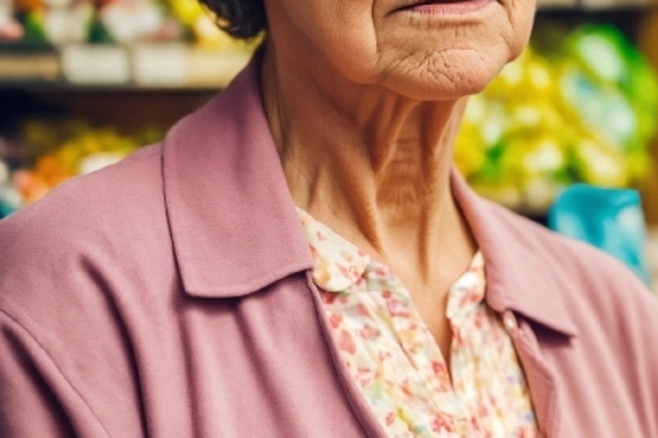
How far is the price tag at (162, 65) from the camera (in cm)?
233.4
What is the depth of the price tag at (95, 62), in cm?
223.4
